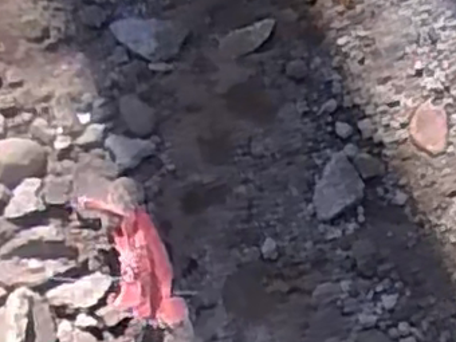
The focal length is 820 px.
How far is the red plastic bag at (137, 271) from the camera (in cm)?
128.0
